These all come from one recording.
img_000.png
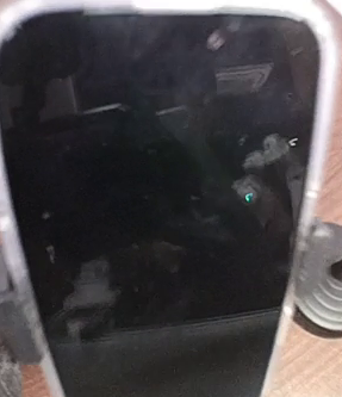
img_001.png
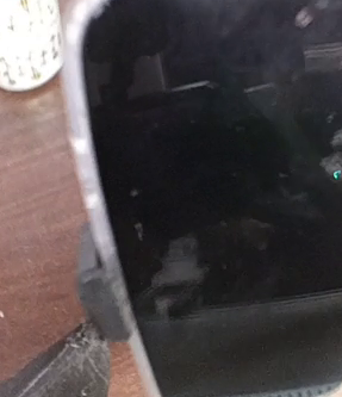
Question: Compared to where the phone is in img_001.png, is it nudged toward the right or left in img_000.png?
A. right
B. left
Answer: B. left

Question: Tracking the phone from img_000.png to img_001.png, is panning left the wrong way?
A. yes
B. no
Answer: A. yes

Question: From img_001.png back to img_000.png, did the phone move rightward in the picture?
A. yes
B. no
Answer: B. no

